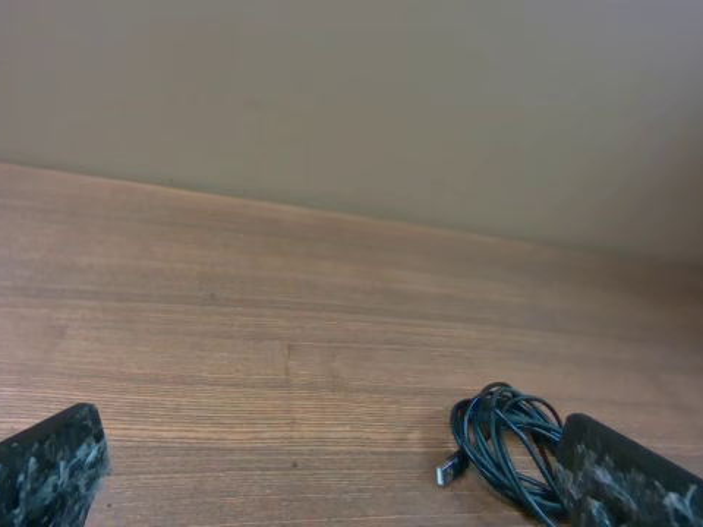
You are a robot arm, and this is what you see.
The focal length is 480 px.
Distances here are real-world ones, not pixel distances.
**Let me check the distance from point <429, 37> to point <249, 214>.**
roughly 29.9 cm

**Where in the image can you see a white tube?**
No white tube in view, so I can't say.

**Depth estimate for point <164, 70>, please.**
52.3 cm, roughly.

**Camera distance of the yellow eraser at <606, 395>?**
There isn't a yellow eraser in this view.

